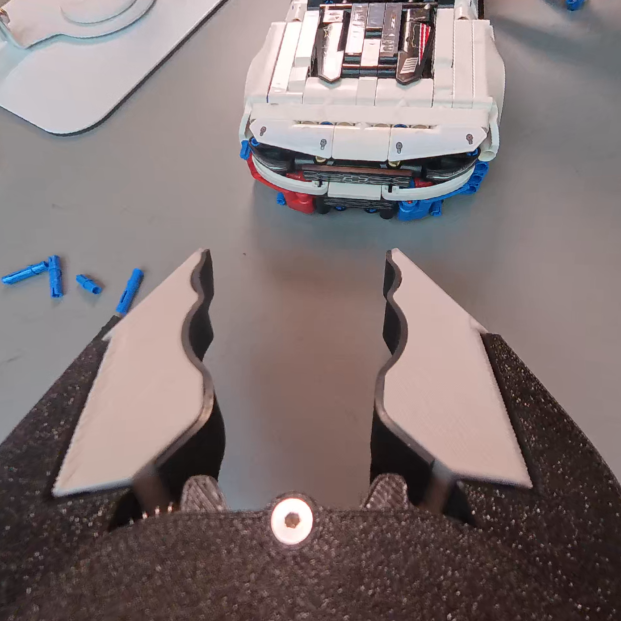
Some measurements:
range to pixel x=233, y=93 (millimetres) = 225
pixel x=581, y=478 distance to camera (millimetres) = 63
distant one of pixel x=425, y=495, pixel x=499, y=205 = pixel x=499, y=205
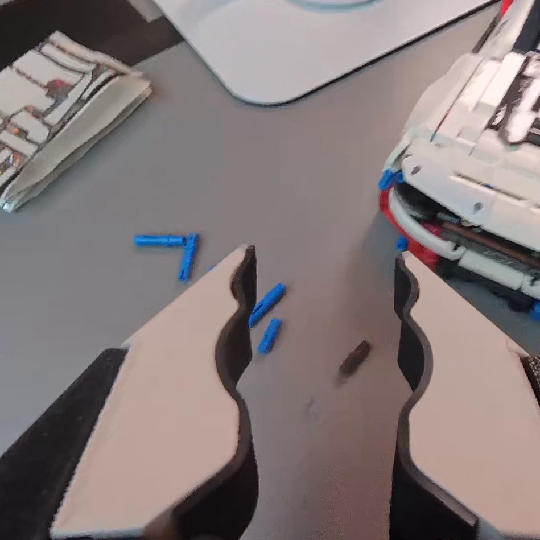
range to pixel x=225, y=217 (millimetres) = 234
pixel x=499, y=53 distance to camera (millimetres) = 198
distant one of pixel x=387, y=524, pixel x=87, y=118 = pixel x=87, y=118
